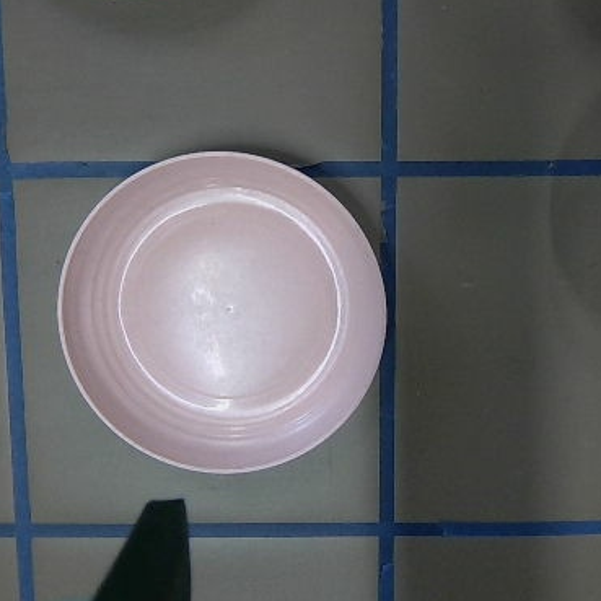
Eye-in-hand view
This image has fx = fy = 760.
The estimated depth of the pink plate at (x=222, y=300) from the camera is 490 millimeters.
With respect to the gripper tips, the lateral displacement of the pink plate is 101 millimeters left.
